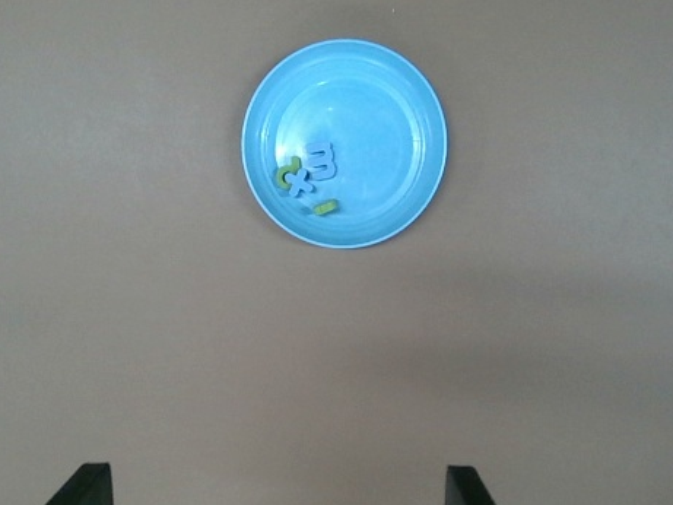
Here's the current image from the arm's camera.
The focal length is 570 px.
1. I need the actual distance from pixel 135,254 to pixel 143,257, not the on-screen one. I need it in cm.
1.0 centimeters
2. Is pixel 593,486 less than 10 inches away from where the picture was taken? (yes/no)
no
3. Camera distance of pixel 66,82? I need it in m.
0.569 meters
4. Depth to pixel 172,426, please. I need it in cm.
60.8 centimeters
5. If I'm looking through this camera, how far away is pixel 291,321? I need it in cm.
59.9 centimeters
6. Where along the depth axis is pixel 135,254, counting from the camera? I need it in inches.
23.1 inches
